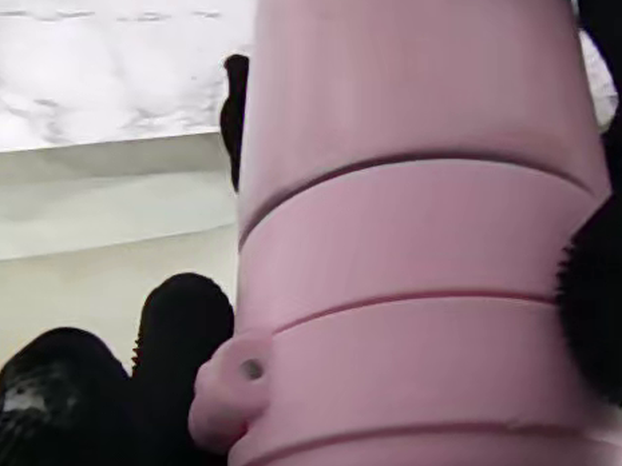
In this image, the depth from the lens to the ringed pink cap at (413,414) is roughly 80 mm.
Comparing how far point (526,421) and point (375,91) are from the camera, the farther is point (375,91).
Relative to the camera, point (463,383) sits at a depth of 80 mm.
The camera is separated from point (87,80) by 430 mm.
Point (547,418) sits 79 mm from the camera.
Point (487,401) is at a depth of 79 mm.
